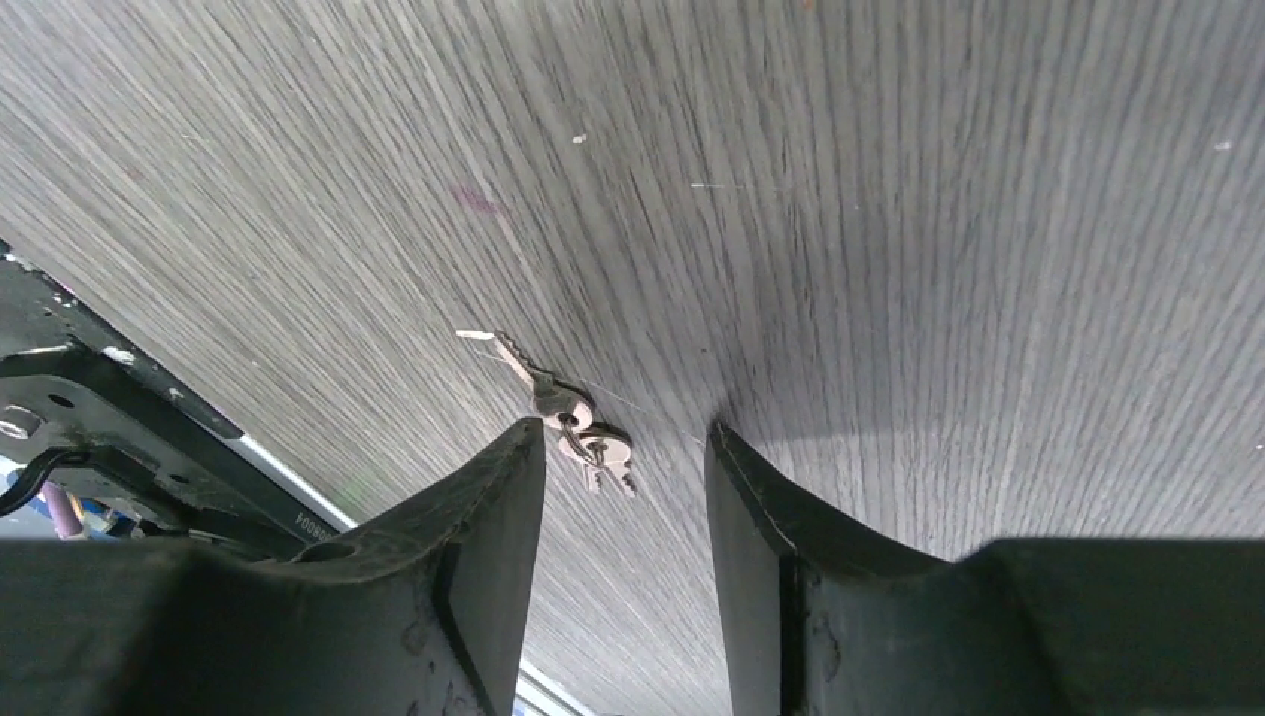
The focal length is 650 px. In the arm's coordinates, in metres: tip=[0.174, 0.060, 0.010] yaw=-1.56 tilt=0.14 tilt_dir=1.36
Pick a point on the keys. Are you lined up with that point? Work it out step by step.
Keys: pixel (575, 425)
Spot straight below the gripper: (626, 415)
Error right in the picture ≈ -0.012 m
Error up in the picture ≈ -0.005 m
Picture right, in the arm's axes = (cos(yaw), sin(yaw)) = (cos(-1.56), sin(-1.56)) = (0.011, -1.000)
Picture up, in the arm's axes = (-sin(yaw), cos(yaw)) = (1.000, 0.011)
Move = error right × picture right + error up × picture up = -0.012 × (0.011, -1.000) + (-0.005) × (1.000, 0.011) = (-0.005, 0.012) m
Goal = tip + move = (0.174, 0.060) + (-0.005, 0.012) = (0.169, 0.072) m
Distance to move = √((-0.005)² + 0.012²) = 0.013 m
Lined up (within 0.02 m)? 0.013 < 0.02, so yes
